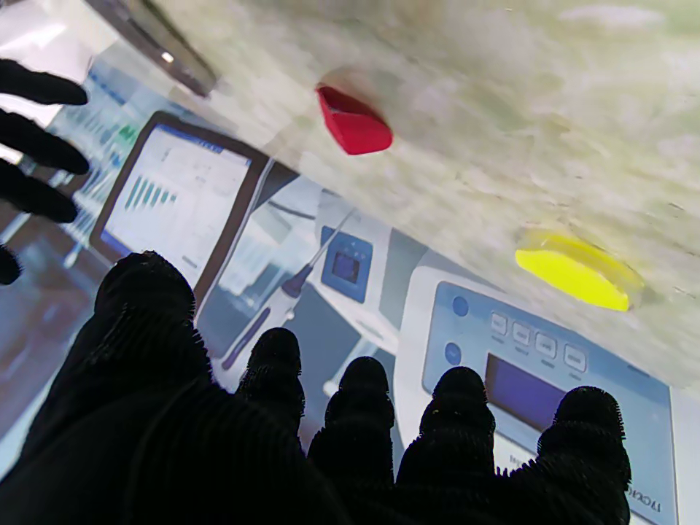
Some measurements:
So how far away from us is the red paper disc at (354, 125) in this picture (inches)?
About 11.8 inches.
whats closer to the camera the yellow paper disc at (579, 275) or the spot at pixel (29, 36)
The yellow paper disc at (579, 275).
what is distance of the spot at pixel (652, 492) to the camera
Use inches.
About 18.7 inches.
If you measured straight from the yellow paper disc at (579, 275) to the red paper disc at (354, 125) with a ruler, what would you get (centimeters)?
About 19.7 centimeters.
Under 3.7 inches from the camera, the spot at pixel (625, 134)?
No.
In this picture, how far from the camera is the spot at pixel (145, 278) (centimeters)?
About 8.3 centimeters.
